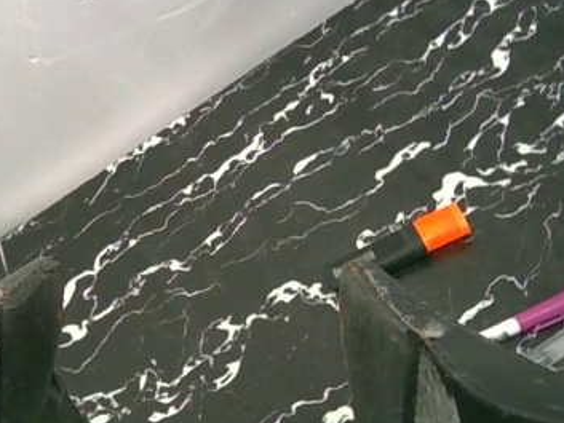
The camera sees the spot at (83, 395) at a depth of 53.2 centimetres.
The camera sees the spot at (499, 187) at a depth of 52.3 centimetres.
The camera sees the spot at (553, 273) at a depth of 47.1 centimetres.
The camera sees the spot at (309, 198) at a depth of 57.4 centimetres.
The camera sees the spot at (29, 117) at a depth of 64.5 centimetres.
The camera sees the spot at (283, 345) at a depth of 50.2 centimetres.
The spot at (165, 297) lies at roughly 56.3 centimetres from the camera.
